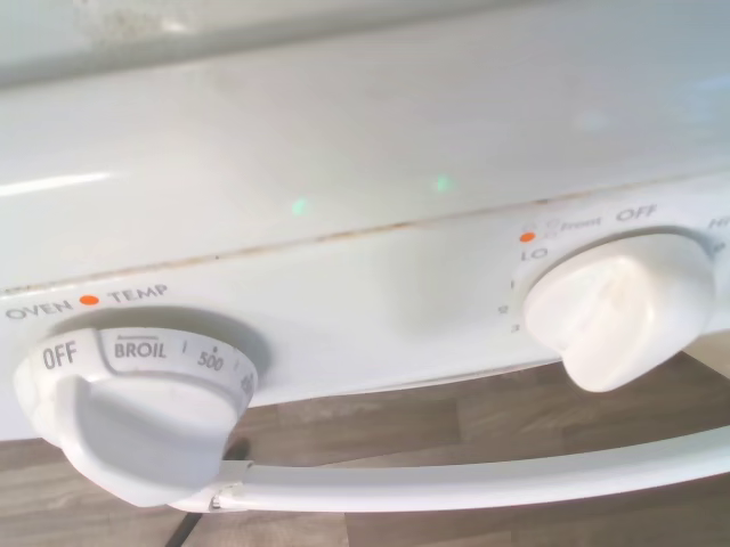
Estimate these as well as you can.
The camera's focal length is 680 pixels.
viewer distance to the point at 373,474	27 cm.
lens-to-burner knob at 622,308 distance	17 cm.
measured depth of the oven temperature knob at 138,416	17 cm.
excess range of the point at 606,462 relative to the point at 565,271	10 cm.
